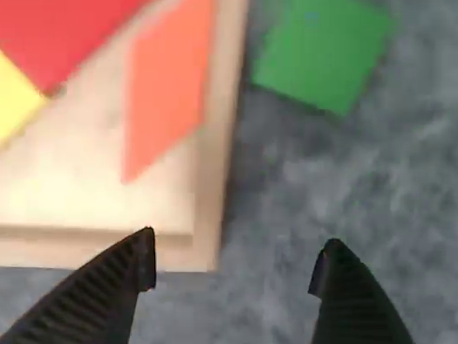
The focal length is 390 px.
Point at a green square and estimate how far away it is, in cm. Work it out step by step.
Pixel: (323, 43)
Edge pixels: (275, 25), (370, 71)
Size in pixels = √((370 - 275)² + (71 - 25)²) = 106 px
Physical size ≈ 3.6 cm
Distance from the camera = focal length × physical size / size in pixels = 390 × 3.6 / 106 = 13.2 cm
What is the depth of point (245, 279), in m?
0.16
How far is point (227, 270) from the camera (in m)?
0.16
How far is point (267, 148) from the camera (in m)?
0.15
